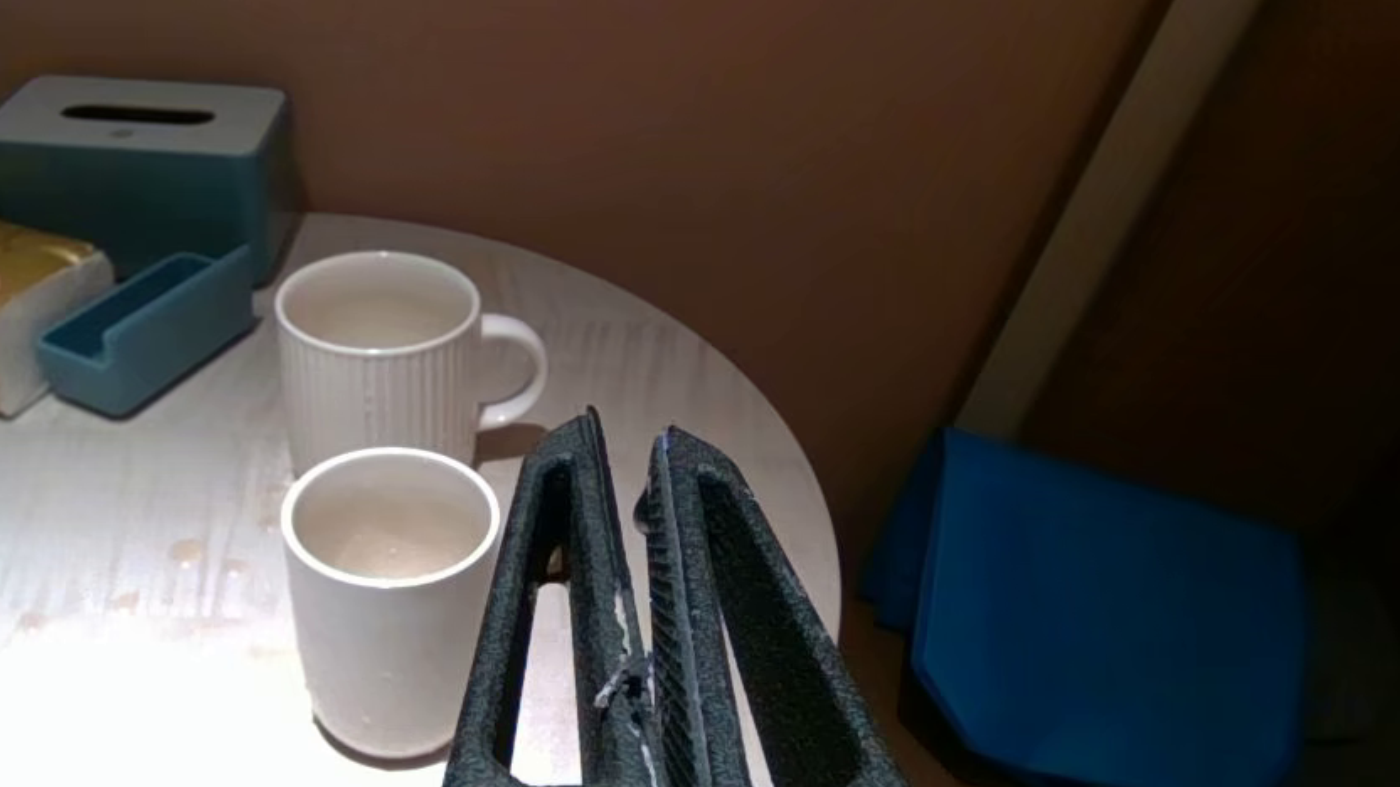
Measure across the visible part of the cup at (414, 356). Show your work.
Real size ≈ 12.8 cm
Endpoints: (282, 366), (543, 347)
Apparent size = √((543 − 282)² + (366 − 347)²) = 262 px
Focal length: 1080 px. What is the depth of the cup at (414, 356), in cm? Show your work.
Distance = focal length × real size ÷ apparent size = 1080 × 12.8 ÷ 262 = 52.8 cm
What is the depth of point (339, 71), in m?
0.703
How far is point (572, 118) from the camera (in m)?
0.727
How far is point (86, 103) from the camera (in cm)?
65.3
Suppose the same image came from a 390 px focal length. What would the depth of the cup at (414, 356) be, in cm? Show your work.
Distance = focal length × real size ÷ apparent size = 390 × 12.8 ÷ 262 = 19.1 cm
